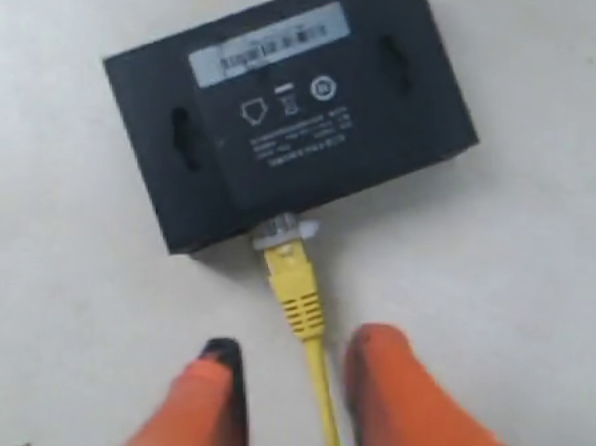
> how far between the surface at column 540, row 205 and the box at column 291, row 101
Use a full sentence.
Measured point to point, the surface at column 540, row 205 and the box at column 291, row 101 are 0.079 m apart.
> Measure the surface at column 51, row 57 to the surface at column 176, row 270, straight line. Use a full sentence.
The direct distance between the surface at column 51, row 57 and the surface at column 176, row 270 works out to 0.072 m.
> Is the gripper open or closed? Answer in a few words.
It is open
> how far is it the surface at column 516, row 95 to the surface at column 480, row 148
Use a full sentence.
In the real scene, the surface at column 516, row 95 and the surface at column 480, row 148 are separated by 0.019 m, point to point.
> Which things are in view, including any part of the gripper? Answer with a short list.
Black box, yellow cable, gripper fingers, pale surface
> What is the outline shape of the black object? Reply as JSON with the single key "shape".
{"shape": "rectangle"}
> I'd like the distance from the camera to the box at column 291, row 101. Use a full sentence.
In camera coordinates, the box at column 291, row 101 has a depth of 0.166 m.
